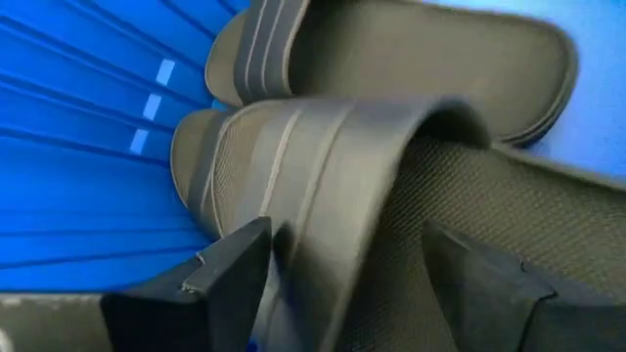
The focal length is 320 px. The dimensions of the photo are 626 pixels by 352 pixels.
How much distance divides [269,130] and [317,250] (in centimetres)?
5.8

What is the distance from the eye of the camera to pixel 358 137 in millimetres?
97

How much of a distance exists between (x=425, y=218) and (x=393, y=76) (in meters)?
0.12

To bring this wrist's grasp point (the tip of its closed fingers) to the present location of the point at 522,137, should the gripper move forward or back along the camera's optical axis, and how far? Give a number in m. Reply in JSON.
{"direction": "forward", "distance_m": 0.054}

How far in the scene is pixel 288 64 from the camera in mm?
196

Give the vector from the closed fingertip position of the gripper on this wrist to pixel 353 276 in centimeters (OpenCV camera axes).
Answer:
(0.1, 0.8, -2.0)

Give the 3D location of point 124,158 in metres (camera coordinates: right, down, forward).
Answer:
(-0.152, -0.016, 0.249)

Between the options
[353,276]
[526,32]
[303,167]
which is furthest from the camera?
[526,32]

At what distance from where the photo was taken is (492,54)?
18.1 cm

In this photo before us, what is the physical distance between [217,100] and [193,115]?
32mm

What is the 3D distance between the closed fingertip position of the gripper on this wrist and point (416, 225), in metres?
0.03

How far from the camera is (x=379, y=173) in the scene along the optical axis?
0.09 m

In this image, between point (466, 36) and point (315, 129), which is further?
point (466, 36)

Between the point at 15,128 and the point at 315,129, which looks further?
the point at 15,128

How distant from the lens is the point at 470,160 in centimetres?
10.7

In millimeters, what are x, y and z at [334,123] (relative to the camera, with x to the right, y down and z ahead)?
(6, -19, 107)

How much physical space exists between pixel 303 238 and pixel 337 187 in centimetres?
2.1

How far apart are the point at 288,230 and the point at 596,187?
0.10 m

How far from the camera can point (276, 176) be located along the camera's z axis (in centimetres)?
12.2

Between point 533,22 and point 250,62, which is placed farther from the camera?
point 250,62

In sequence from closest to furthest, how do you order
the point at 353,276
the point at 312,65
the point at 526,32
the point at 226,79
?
the point at 353,276
the point at 526,32
the point at 312,65
the point at 226,79

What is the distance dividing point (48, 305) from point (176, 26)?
0.27m

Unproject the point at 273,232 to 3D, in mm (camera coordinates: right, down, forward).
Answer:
(-16, 20, 117)

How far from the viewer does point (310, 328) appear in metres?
0.10

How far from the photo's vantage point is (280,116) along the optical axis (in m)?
0.13

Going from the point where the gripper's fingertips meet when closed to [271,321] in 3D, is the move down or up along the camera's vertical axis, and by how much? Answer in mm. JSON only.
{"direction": "down", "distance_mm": 32}

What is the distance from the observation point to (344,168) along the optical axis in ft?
0.32
